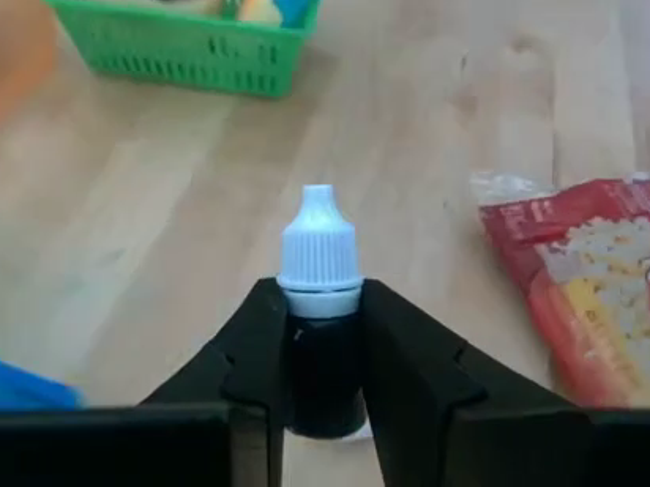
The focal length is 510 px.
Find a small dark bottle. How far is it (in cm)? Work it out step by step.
Location: (321, 281)
Edges: (318, 186), (324, 438)
Apparent size = sqrt((324 - 318)^2 + (438 - 186)^2) = 252 px
True size: about 4.9 cm
Distance from the camera = focal length * true size / apparent size = 510 * 4.9 / 252 = 9.9 cm
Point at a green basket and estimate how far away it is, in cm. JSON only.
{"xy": [223, 54], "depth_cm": 28.5}
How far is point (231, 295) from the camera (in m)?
0.235
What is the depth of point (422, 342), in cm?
7.5
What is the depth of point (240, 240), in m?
0.254
